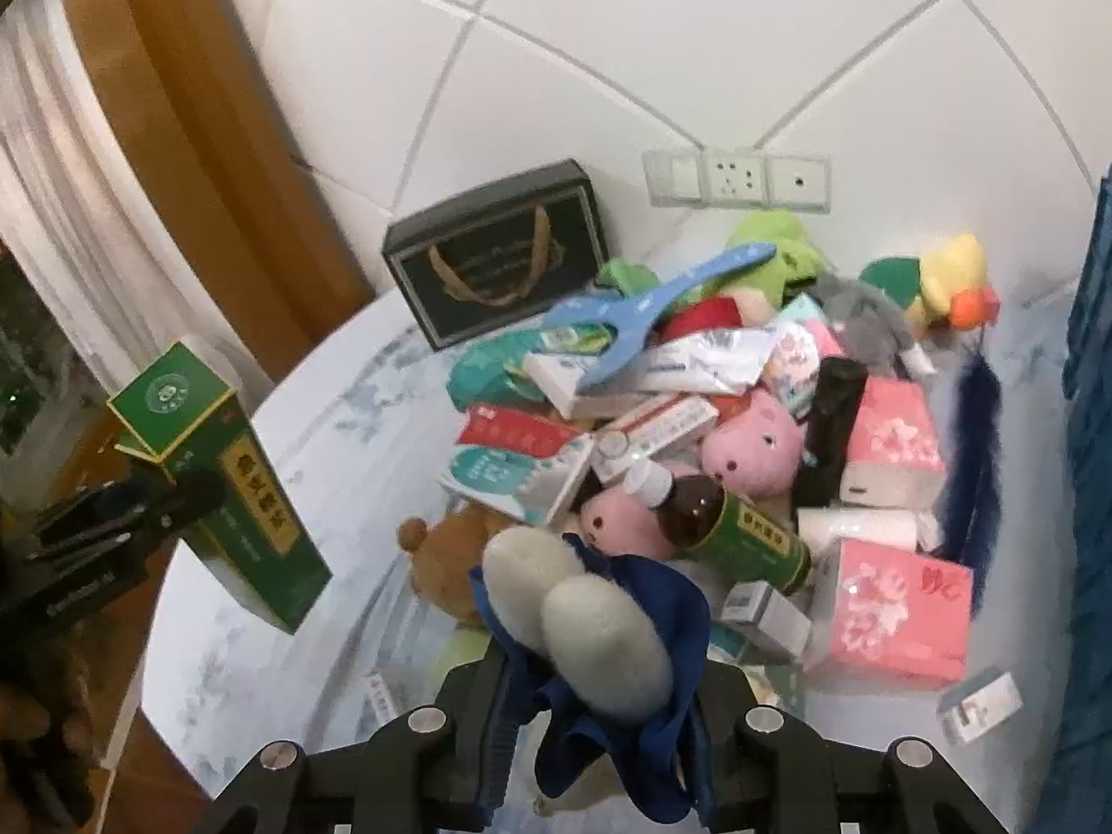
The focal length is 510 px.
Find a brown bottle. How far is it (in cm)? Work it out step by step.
Pixel: (703, 520)
Edge pixels: (694, 558), (737, 496)
Span in pixels = sqrt((737 - 694)**2 + (558 - 496)**2) = 75 px
True span ~ 4.8 cm
Depth = focal length * true span / span in pixels = 510 * 4.8 / 75 = 32.6 cm
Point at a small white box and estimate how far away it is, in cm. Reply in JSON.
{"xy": [753, 610], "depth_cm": 31.2}
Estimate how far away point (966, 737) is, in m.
0.254
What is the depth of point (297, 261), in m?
0.781
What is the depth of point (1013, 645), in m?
0.297
